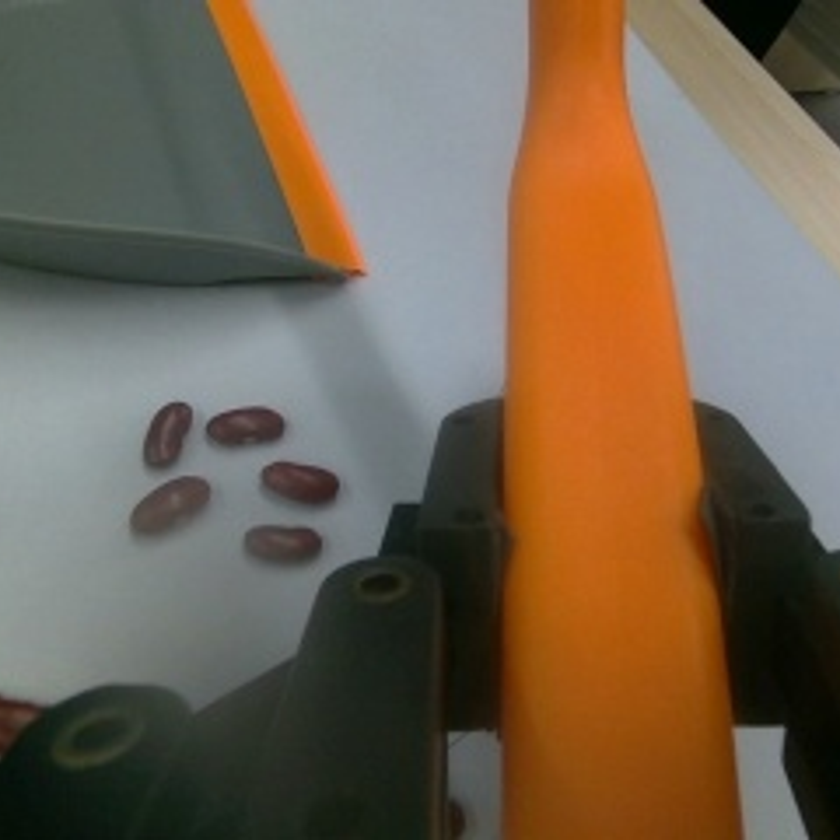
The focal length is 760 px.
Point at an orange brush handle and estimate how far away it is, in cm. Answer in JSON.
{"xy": [617, 743], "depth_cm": 6.8}
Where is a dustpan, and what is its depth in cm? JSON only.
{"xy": [61, 131], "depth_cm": 20.5}
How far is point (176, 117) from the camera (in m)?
0.22
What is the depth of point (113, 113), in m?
0.21
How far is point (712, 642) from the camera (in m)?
0.07
